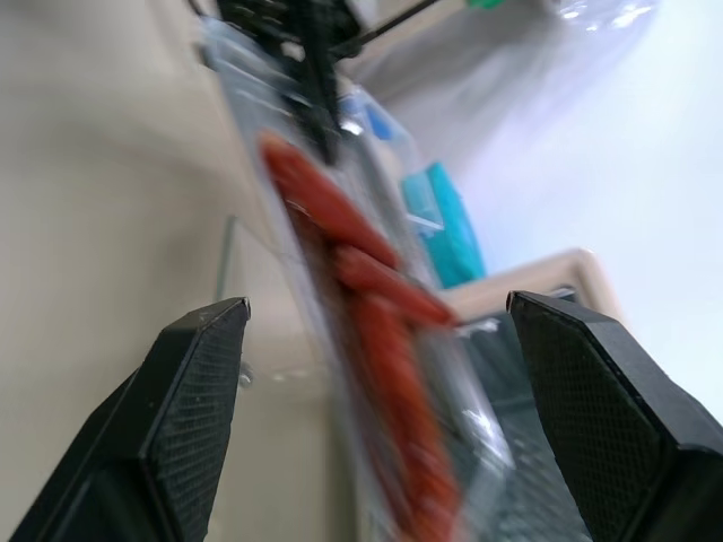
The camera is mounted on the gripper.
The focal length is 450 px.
what is distance between the point at (x=307, y=95) and the point at (x=618, y=376)
(in centimetres) Tell me briefly.
My estimate is 18 centimetres.
From where this photo was taken, how far away is the point at (x=307, y=95), in centimetres? Tell me briefly.
Its depth is about 20 centimetres.
The point at (x=206, y=341) and the point at (x=311, y=234): distance, in centimetres? Tell me briefly.
It's about 8 centimetres.
